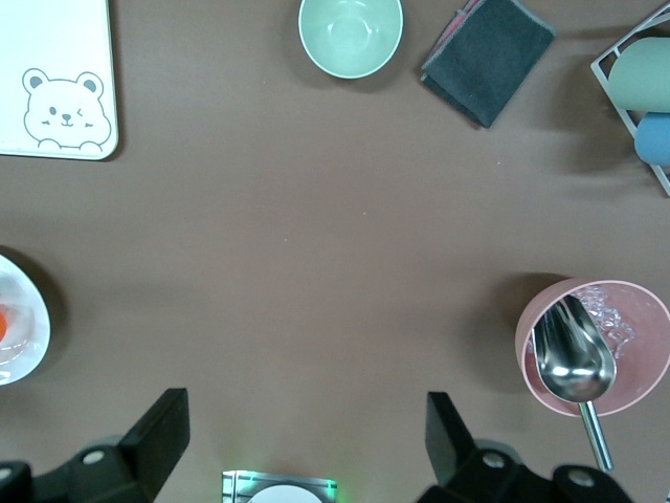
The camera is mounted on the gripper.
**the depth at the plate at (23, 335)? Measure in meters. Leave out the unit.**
0.606

